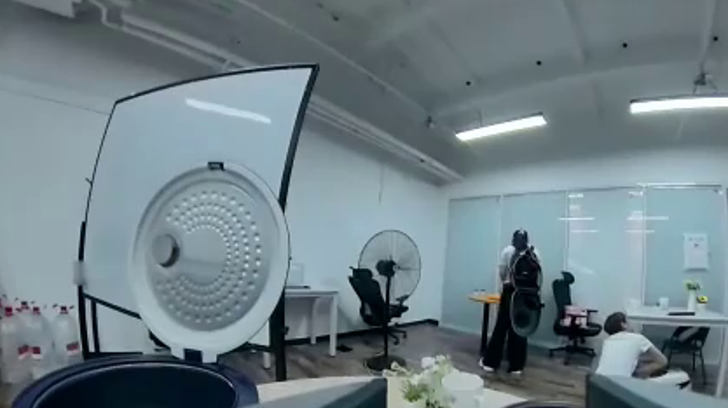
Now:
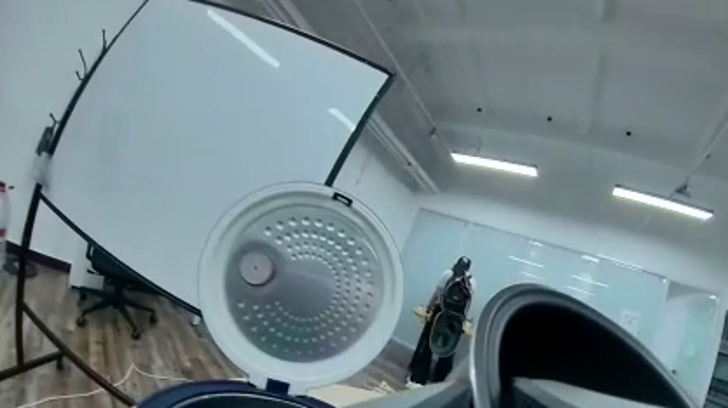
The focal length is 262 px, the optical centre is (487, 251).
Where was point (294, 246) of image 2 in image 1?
[188, 222]
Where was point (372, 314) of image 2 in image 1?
[267, 267]
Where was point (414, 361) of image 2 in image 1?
[487, 347]
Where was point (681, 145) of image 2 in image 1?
[685, 37]
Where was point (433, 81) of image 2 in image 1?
[413, 74]
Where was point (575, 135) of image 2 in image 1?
[570, 68]
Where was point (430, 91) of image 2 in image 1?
[414, 85]
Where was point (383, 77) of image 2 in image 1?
[308, 72]
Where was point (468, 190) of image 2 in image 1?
[491, 166]
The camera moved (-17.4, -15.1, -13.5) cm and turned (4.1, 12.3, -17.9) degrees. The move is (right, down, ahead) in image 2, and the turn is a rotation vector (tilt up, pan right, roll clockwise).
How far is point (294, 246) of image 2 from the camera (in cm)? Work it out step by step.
Same point in image 1: (188, 222)
Lens distortion: too large to triangulate
Depth by eye ≈ 29.3 cm
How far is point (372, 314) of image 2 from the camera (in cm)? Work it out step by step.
Same point in image 1: (267, 267)
Lens distortion: too large to triangulate
Depth by eye ≈ 35.3 cm
